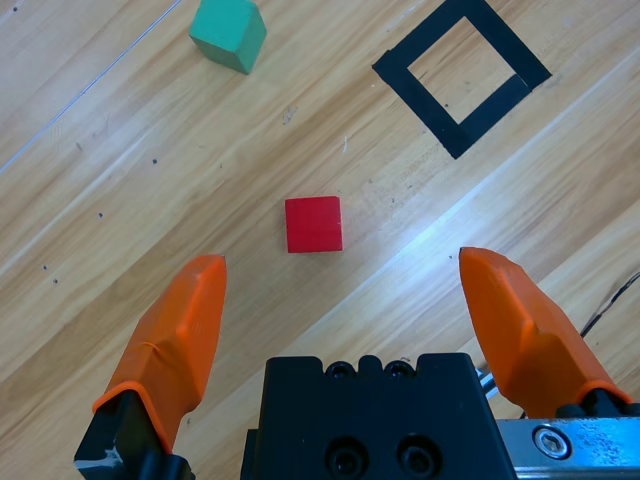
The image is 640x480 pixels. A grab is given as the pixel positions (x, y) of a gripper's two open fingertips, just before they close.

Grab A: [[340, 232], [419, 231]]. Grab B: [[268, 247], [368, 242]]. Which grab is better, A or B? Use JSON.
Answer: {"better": "B", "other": "finger_hits_object"}

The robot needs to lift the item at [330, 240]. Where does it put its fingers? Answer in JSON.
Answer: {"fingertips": [[278, 226], [356, 224]]}

